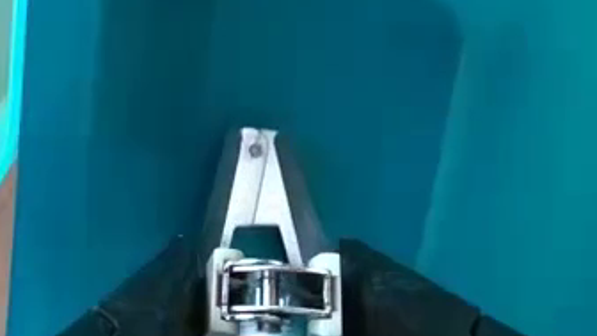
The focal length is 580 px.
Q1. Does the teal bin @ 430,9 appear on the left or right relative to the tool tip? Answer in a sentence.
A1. To line up with the teal bin @ 430,9, the gripper must shift right.

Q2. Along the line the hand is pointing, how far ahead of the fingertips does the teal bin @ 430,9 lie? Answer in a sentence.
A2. Along where the gripper points, the separation between its tips and the teal bin @ 430,9 is 8.2 cm.

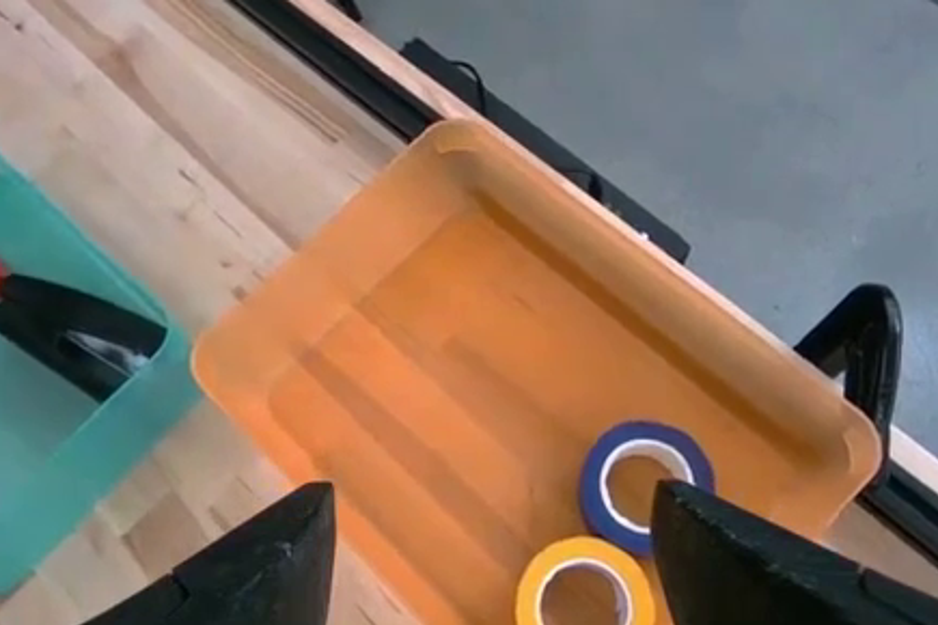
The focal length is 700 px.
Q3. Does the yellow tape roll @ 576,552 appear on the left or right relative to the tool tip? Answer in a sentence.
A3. To line up with the yellow tape roll @ 576,552, the gripper must shift right.

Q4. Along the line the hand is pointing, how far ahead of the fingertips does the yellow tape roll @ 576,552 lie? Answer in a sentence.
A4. Along where the gripper points, the separation between its tips and the yellow tape roll @ 576,552 is 17.6 cm.

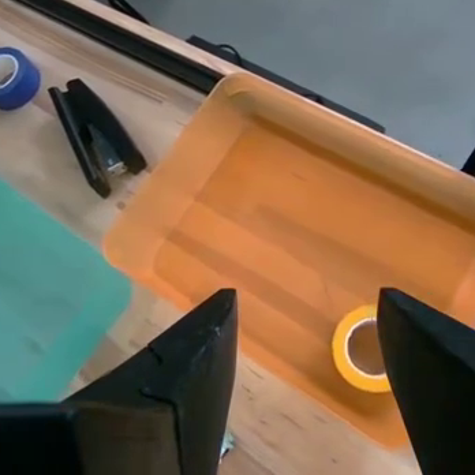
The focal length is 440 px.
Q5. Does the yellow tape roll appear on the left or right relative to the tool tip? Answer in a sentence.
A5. To line up with the yellow tape roll, the gripper must shift right.

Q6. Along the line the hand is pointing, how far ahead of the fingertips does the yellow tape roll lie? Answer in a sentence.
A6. Along where the gripper points, the separation between its tips and the yellow tape roll is 18.9 cm.

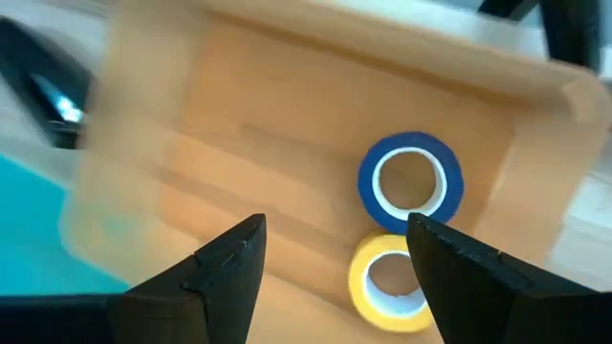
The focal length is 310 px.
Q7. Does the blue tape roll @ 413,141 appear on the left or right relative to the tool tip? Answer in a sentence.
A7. To line up with the blue tape roll @ 413,141, the gripper must shift right.

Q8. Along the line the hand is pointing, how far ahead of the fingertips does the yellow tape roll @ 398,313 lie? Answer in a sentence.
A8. Along where the gripper points, the separation between its tips and the yellow tape roll @ 398,313 is 5.5 cm.

